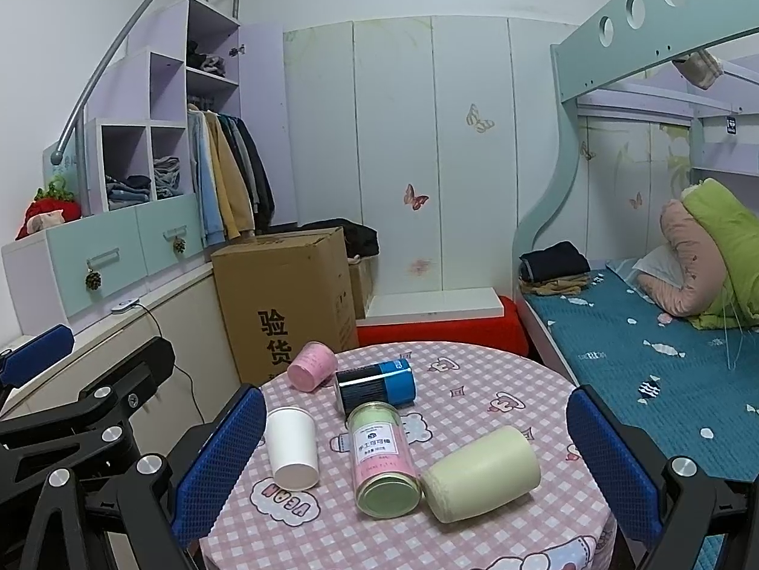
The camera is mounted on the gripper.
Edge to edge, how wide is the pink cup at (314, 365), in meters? I'd put it at 0.061 m.
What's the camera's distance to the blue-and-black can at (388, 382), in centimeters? Close to 51.3 cm.
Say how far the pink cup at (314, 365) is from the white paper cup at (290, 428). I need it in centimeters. 18.6 cm or so.
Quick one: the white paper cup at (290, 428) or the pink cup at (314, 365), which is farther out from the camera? The farther one is the pink cup.
